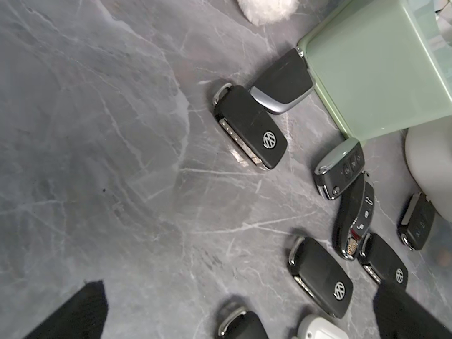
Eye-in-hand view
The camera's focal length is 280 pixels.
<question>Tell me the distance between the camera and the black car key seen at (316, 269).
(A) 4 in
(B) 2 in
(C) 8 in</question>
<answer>C</answer>
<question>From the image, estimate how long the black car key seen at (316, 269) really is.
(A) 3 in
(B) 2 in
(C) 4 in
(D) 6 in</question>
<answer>A</answer>
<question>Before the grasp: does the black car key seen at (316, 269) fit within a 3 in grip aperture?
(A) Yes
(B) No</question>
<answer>A</answer>
